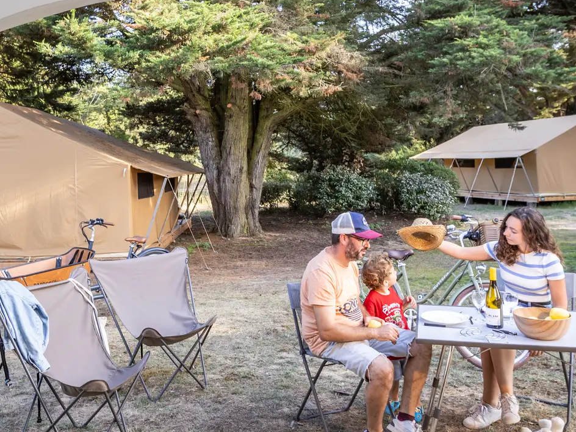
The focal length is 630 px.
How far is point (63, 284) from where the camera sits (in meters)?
3.39

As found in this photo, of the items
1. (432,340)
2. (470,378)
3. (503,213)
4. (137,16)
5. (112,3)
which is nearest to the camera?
(432,340)

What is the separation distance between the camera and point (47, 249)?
8.01 metres

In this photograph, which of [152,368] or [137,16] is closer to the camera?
[152,368]

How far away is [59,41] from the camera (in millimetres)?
9215

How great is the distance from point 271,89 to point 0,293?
6.36 meters

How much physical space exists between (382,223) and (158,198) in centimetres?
503

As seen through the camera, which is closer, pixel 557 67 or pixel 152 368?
pixel 152 368

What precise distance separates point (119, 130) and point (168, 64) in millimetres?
10551

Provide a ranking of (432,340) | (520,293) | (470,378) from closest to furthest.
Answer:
(432,340) < (520,293) < (470,378)

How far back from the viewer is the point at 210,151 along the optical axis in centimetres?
1032

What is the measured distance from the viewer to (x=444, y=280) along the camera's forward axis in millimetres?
5841

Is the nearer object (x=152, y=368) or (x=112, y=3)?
(x=152, y=368)

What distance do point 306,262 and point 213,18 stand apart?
140 inches

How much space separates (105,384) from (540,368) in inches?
111

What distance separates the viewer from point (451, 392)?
380 cm

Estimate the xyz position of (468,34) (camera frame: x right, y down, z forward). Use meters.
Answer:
(2.36, -2.41, 8.50)

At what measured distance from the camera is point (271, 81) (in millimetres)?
8566

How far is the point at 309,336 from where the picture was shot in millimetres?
3165

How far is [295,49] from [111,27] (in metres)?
2.56

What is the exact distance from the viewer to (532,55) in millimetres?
8382

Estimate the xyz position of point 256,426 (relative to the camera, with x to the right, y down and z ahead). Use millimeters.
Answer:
(-172, 1100, 3307)

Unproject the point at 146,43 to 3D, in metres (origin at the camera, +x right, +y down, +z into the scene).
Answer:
(-1.85, -2.25, 7.95)
